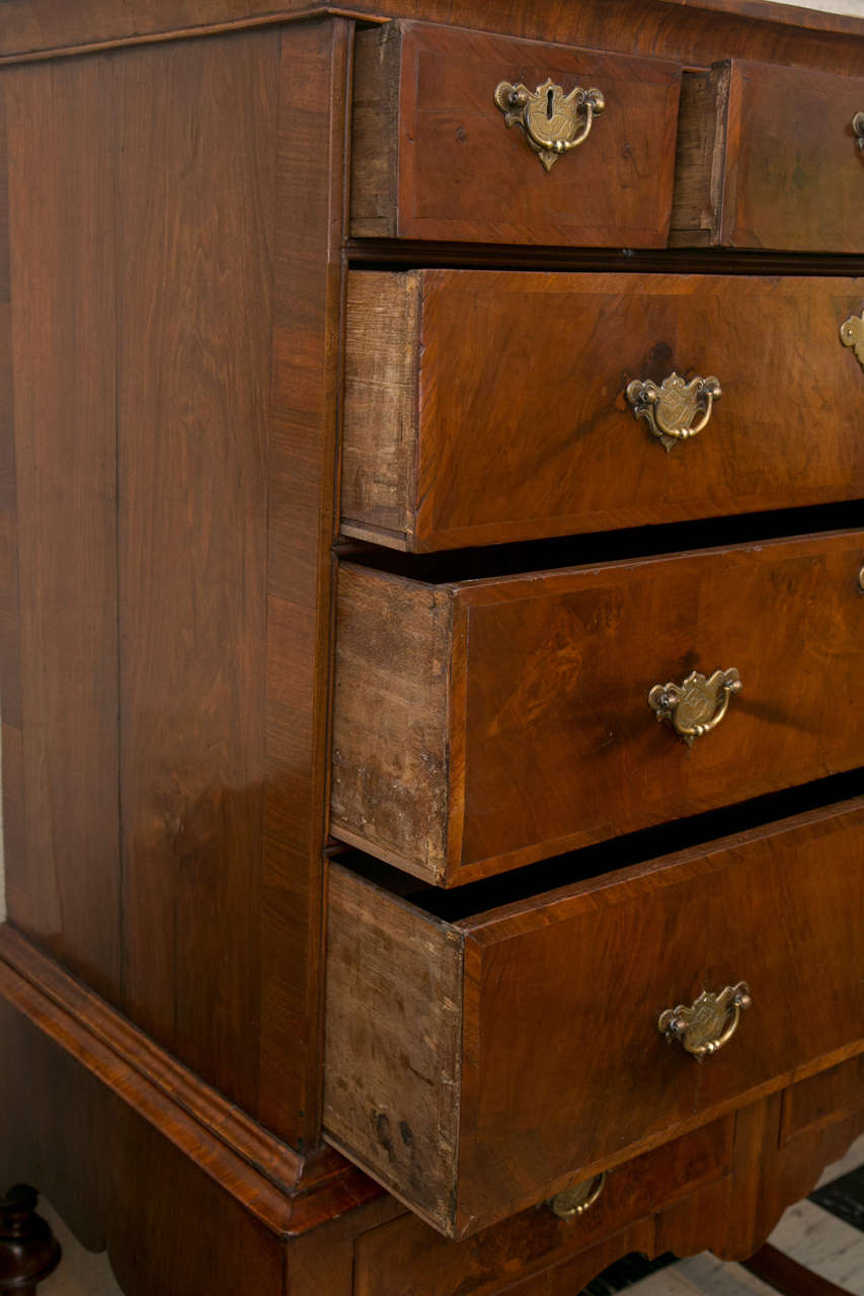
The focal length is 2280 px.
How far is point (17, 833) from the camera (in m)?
2.291
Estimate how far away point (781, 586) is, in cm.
194.6
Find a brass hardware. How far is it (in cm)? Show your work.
Pixel: (550, 115)
Endpoints: (495, 102), (591, 125)
Size in pixels = √((591 − 495)² + (125 − 102)²) = 99 px
Actual size ≈ 7.4 cm
Distance from the camera = focal length × actual size ÷ size in pixels = 2280 × 7.4 ÷ 99 = 170.4 cm
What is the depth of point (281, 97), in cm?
175.0
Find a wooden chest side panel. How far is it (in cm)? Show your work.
Pixel: (197, 537)
Endpoints: (197, 47), (197, 1065)
Size in pixels = 1065 − 47 = 1018 px
Actual size ≈ 86.2 cm
Distance from the camera = focal length × actual size ÷ size in pixels = 2280 × 86.2 ÷ 1018 = 193.1 cm
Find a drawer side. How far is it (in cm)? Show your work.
Pixel: (392, 1044)
Endpoints: (366, 883), (434, 1225)
Size in pixels = √((434 − 366)² + (1225 − 883)²) = 349 px
Actual size ≈ 27.7 cm
Distance from the camera = focal length × actual size ÷ size in pixels = 2280 × 27.7 ÷ 349 = 181.0 cm
